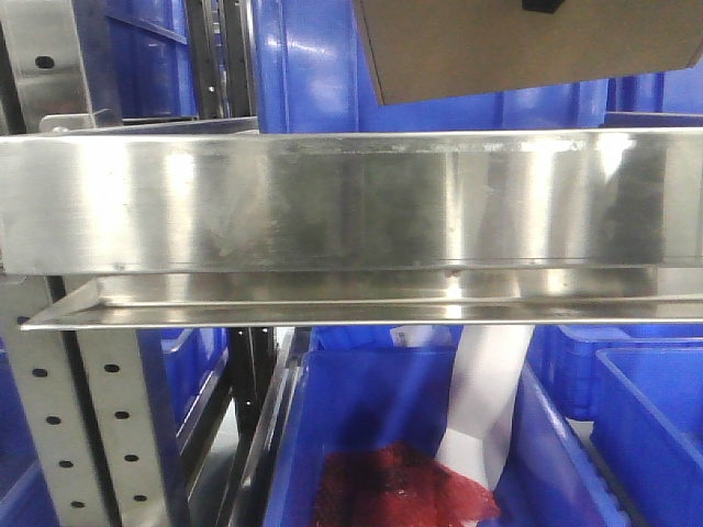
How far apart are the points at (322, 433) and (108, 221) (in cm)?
72.5
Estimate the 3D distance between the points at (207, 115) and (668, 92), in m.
0.78
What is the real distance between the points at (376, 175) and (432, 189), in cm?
2.8
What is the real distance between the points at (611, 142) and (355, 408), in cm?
72.1
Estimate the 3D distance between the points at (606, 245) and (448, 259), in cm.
8.0
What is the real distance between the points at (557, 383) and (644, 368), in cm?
17.7
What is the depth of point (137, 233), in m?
0.27
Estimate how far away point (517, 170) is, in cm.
26.3
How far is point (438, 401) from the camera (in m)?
0.89
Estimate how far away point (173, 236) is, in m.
0.27
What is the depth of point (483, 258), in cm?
27.4
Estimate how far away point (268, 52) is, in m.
0.51
